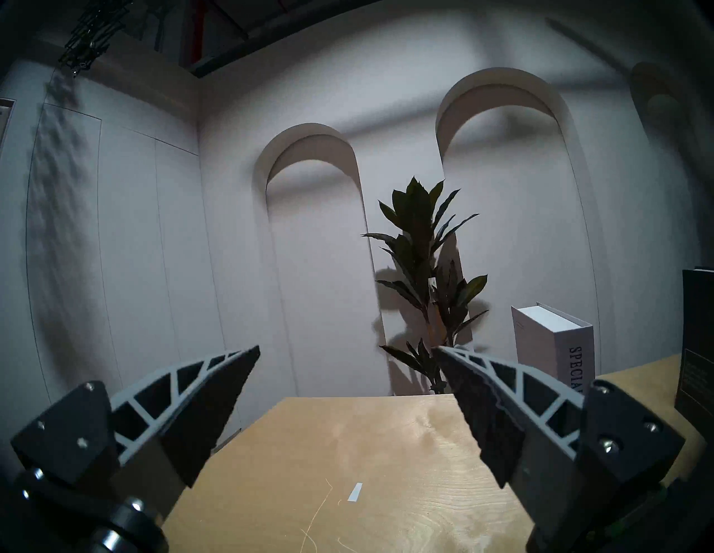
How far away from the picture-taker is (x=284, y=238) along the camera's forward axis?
6.653 feet

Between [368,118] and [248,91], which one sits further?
[248,91]

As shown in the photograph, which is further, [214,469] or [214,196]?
[214,196]

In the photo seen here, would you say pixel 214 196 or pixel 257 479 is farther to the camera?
pixel 214 196

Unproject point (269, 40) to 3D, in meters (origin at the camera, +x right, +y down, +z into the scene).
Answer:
(-0.636, -1.841, 1.849)

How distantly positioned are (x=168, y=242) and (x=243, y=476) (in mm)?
1633

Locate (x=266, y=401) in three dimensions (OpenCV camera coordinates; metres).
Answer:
(-0.606, 0.925, 1.904)

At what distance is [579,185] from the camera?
54.55 inches

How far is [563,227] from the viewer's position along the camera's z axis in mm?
1465

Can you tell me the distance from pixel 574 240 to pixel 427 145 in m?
1.044

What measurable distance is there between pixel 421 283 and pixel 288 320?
1.110m

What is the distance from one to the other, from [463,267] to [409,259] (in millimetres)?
512

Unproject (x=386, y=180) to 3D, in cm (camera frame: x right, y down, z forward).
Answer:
(21.9, -56.6, 160.0)

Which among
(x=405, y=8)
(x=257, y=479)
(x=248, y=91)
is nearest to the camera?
(x=257, y=479)

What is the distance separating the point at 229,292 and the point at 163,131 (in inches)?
48.34

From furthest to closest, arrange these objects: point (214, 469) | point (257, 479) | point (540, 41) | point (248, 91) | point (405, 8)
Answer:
point (248, 91) > point (405, 8) > point (540, 41) > point (214, 469) > point (257, 479)

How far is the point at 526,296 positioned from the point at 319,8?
8.031ft

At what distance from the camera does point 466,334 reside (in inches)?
58.90

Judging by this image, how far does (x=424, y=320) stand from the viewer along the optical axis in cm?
154.9

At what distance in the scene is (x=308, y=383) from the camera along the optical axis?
1.999 meters

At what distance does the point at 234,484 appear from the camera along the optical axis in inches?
17.82

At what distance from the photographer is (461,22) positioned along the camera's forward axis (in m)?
1.417

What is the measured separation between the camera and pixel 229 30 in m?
2.979
